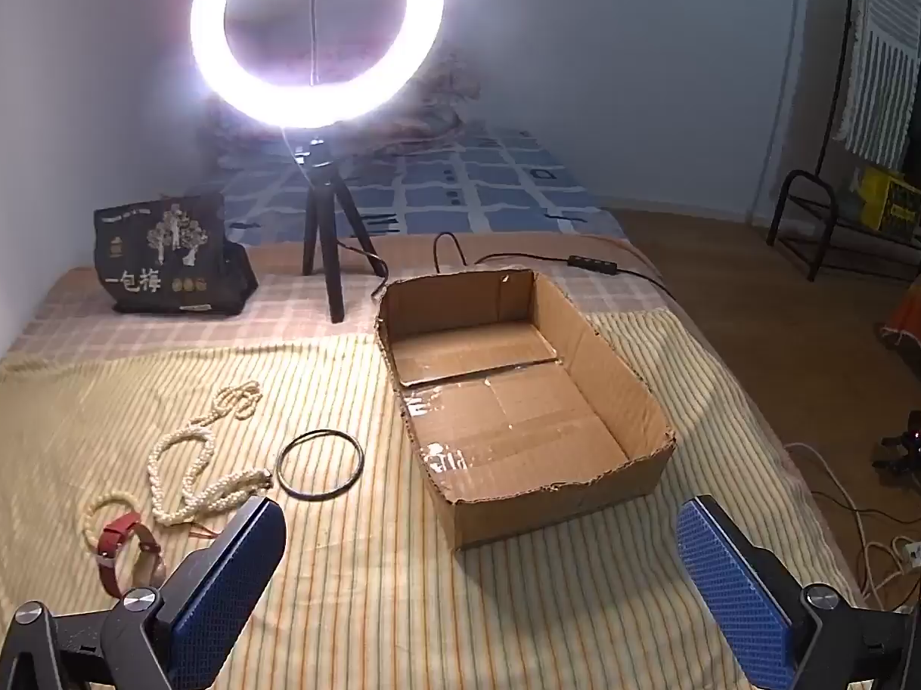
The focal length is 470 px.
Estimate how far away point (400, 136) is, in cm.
112.0
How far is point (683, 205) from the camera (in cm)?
183.0
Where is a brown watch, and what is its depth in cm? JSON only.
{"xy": [148, 569], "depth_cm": 24.4}
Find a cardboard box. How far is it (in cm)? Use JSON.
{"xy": [530, 426], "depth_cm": 37.9}
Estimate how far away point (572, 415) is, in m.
0.39
